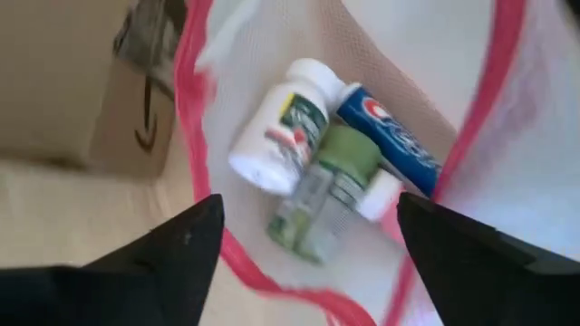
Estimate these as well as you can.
Does the toothpaste tube have a width smaller than 6.5 cm? (yes/no)
Answer:
yes
Camera directions only: what left/right, up/down and forward/back move takes the toothpaste tube located at column 390, row 136 to the green bottle located at column 331, row 181? Report lengths in cm. Count right and up and forward as positive.
Answer:
-4.7, -3.3, -1.4
